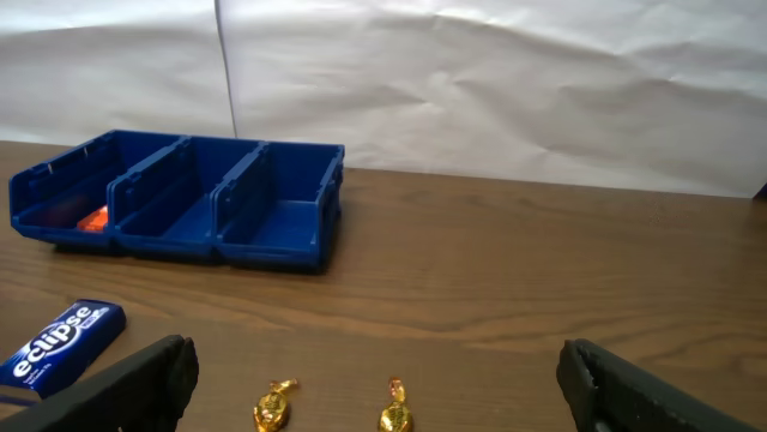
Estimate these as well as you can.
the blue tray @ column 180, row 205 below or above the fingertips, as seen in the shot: Above.
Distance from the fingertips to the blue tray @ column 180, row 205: 17.1 in.
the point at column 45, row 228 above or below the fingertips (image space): Above.
